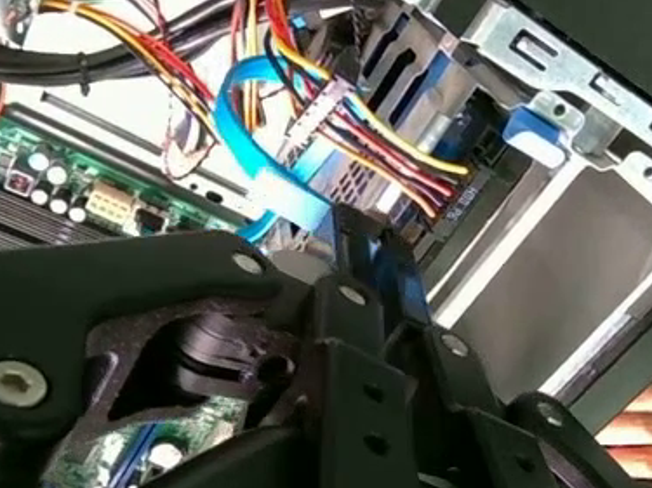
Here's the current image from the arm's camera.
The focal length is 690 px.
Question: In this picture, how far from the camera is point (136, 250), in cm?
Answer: About 10.0 centimeters from the camera.

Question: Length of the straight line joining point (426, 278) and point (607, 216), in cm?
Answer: Close to 8.9 centimeters.

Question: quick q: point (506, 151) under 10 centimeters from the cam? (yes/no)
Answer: No

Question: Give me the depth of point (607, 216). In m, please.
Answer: I'd say 0.260 meters.

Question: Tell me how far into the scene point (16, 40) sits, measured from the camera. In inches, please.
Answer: Approximately 10.0 inches.

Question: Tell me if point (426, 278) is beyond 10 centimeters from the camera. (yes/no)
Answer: Yes

